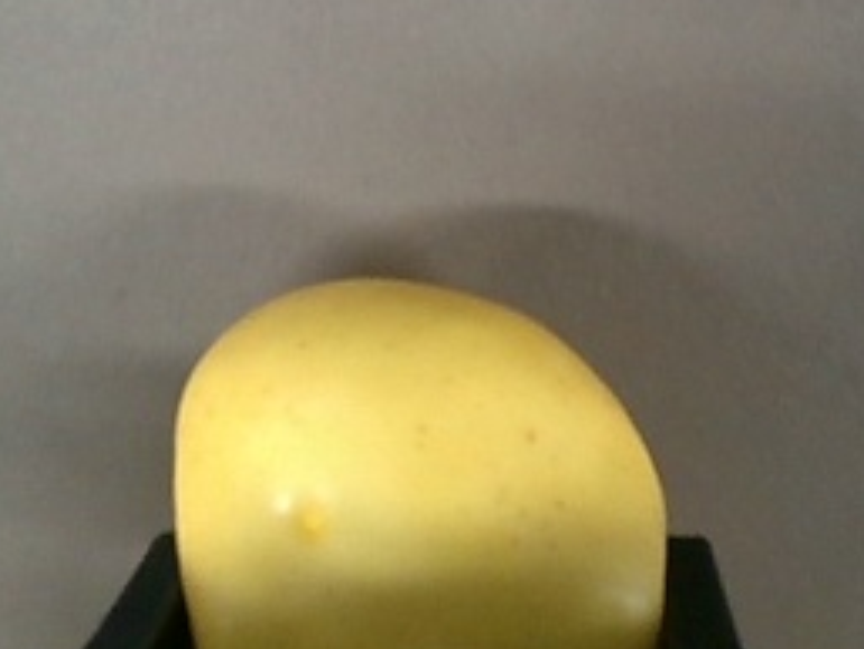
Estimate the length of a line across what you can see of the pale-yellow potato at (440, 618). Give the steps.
True size ≈ 4.9 cm
Opposite edges: (193, 618), (657, 618)
Size in the image = 657 − 193 = 464 px
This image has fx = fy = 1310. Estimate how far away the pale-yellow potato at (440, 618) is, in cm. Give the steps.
Distance = focal length × true size / size in the image = 1310 × 4.9 / 464 = 13.8 cm
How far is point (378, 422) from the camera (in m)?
0.135
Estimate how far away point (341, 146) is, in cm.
16.3
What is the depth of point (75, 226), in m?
0.166
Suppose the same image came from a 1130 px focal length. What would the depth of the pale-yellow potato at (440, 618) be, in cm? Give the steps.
Distance = focal length × true size / size in the image = 1130 × 4.9 / 464 = 11.9 cm
